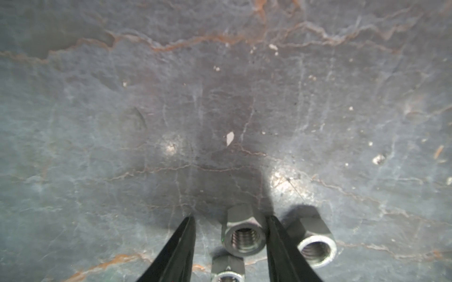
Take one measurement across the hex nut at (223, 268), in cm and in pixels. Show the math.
Physical size ≈ 2.1 cm
Edge pixels: (211, 268), (244, 268)
Apparent size = 244 - 211 = 33 px
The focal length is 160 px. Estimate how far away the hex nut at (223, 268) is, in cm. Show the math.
Distance = focal length × physical size / apparent size = 160 × 2.1 / 33 = 10.2 cm
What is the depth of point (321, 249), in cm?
9.3
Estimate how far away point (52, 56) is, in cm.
6.8
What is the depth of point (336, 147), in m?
0.082
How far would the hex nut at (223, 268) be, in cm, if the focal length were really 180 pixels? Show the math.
Distance = focal length × physical size / apparent size = 180 × 2.1 / 33 = 11.5 cm
